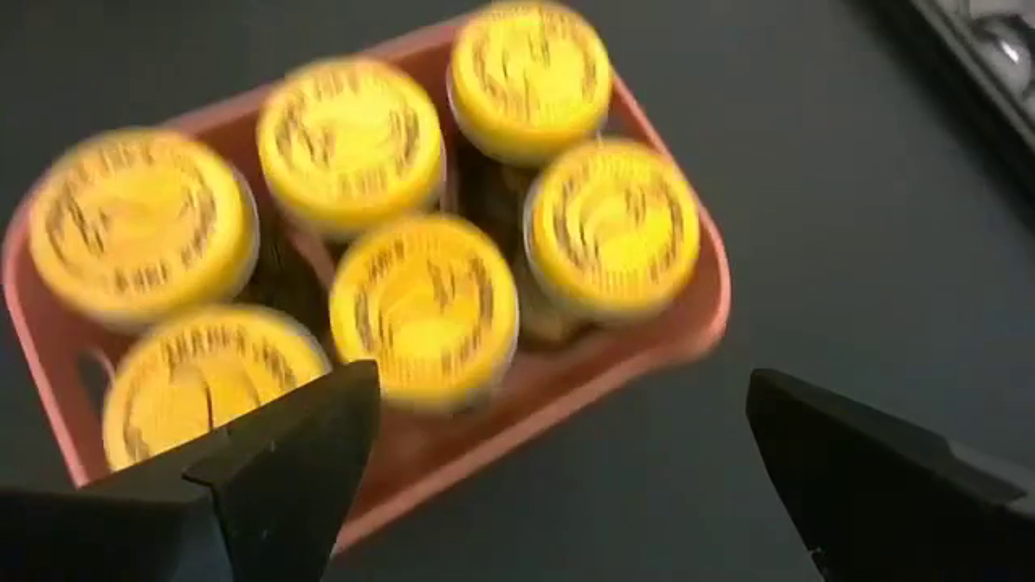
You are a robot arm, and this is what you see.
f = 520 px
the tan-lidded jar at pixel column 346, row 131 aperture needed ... 4.8 centimetres
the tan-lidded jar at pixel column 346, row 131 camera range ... 14.0 centimetres
